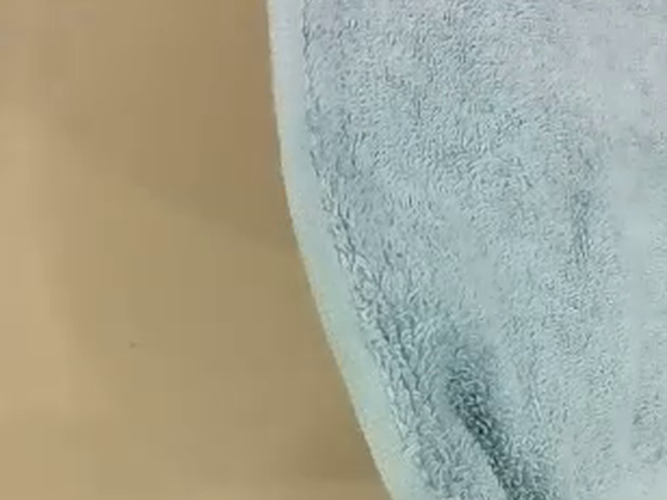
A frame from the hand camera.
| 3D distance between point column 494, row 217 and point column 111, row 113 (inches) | 4.7 |
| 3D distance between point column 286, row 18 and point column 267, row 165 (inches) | 2.4 |
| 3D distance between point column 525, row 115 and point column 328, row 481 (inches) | 5.5 |
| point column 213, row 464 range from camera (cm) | 26.1 |
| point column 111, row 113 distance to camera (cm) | 23.1 |
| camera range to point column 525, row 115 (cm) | 19.5 |
